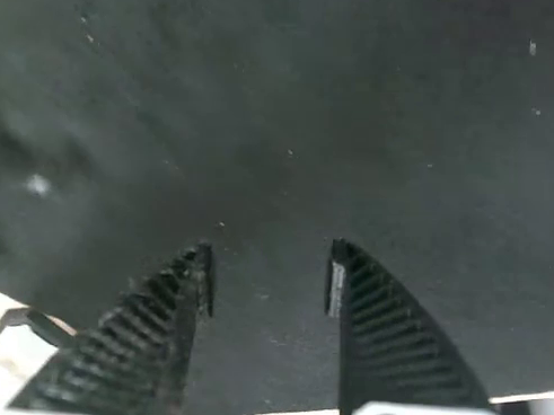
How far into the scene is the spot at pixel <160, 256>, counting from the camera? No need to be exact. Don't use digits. Nineteen centimetres.
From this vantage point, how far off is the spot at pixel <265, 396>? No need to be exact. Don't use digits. Twenty-three centimetres.
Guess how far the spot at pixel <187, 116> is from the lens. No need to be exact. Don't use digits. Seventeen centimetres.
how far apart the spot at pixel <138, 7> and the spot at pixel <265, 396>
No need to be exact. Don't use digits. Seventeen centimetres.
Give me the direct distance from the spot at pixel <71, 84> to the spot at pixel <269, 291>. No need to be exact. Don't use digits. Ten centimetres.
